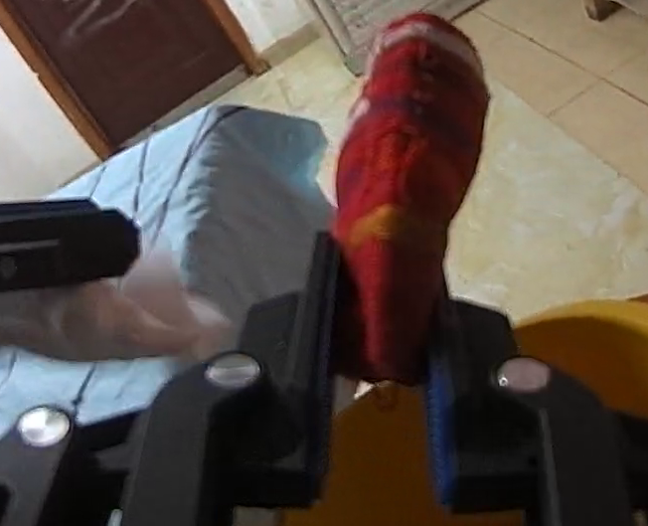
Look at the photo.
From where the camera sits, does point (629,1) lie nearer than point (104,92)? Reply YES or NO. YES.
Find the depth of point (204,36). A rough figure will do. Somewhere near 2.5 metres.
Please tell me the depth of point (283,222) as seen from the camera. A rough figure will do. The camera is 0.4 metres from point (283,222).
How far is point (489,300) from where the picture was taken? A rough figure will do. Estimated at 1.2 metres.
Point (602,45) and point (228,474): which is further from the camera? Point (602,45) is farther.
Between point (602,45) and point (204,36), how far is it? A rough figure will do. About 1.7 metres, straight-line.
